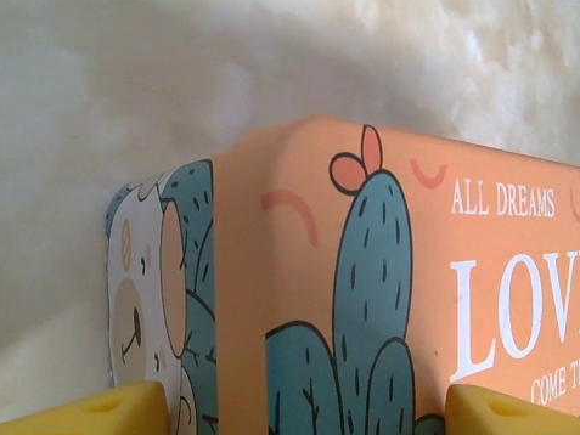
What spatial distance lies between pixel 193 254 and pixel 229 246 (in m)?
0.012

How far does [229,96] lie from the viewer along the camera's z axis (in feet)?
0.494

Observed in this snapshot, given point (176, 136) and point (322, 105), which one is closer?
point (176, 136)

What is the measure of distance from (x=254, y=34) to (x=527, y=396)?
0.435 feet

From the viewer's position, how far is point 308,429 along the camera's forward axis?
68 mm

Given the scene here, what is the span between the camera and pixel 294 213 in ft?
0.229

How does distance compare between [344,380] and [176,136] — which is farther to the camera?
[176,136]

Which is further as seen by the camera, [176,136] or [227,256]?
[176,136]

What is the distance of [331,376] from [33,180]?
8.6cm

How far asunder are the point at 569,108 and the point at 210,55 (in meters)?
0.283

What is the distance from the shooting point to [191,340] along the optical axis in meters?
0.084

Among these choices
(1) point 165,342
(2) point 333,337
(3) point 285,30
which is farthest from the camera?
(3) point 285,30

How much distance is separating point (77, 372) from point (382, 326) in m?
0.080

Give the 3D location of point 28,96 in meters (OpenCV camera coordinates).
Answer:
(-0.062, -0.029, 0.115)

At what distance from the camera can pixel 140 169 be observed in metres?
0.131

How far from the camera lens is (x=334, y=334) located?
0.073 meters

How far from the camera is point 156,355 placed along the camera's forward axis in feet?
0.315

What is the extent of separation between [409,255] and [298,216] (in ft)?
0.084

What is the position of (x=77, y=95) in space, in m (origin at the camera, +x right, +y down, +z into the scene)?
(-0.053, -0.031, 0.122)

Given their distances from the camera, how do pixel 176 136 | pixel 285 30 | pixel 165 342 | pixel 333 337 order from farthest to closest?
pixel 285 30, pixel 176 136, pixel 165 342, pixel 333 337

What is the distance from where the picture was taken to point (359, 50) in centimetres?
19.0

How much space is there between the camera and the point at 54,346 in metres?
0.114

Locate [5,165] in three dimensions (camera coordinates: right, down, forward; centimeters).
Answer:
(-6.5, -1.2, 11.1)
